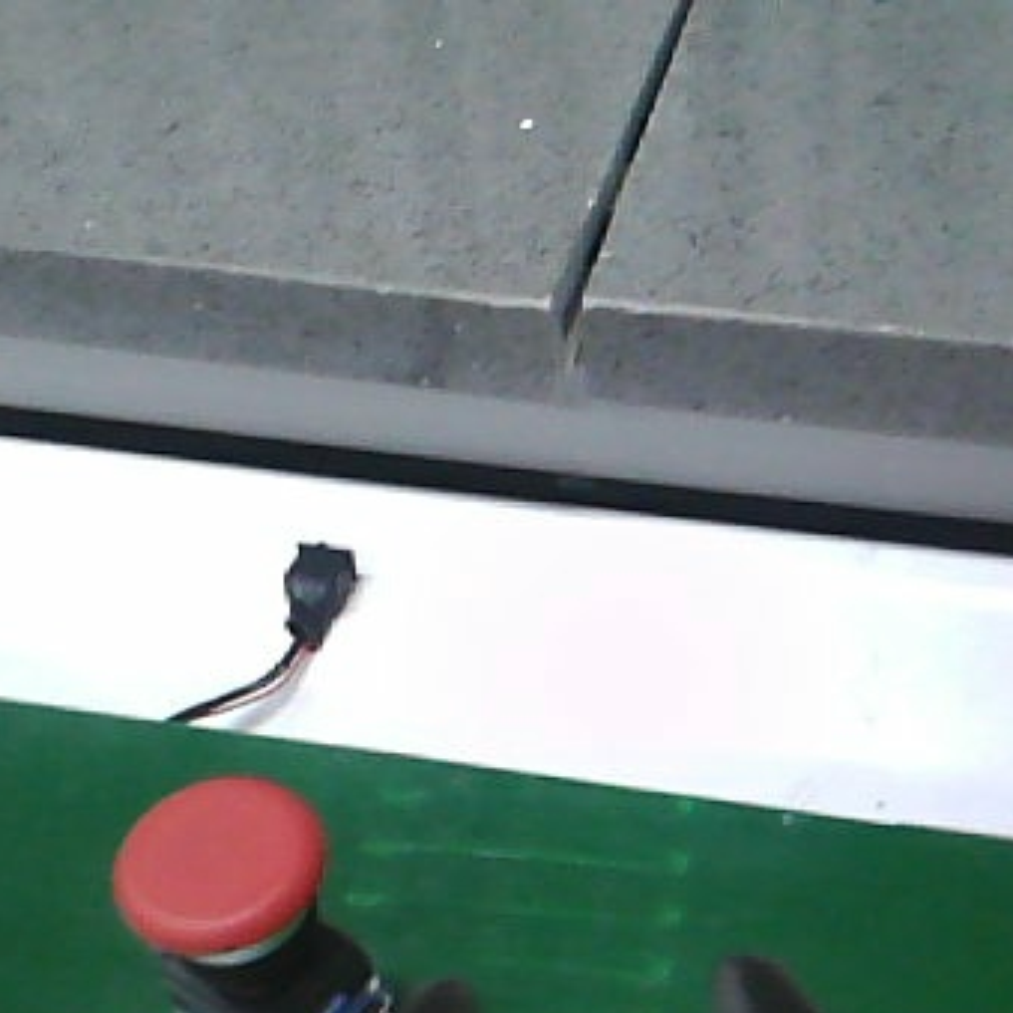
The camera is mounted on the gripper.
Q1. Edge to edge, how wide is the red button at x=222, y=865? Give it in cm.
A1. 3.7 centimeters.

Q2. what is distance of the red button at x=222, y=865 to the camera
Give it in cm.
A2. 26.0 centimeters.

Q3. Depth estimate for the small black plug at x=324, y=581, please. Give it in cm.
A3. 49.6 centimeters.

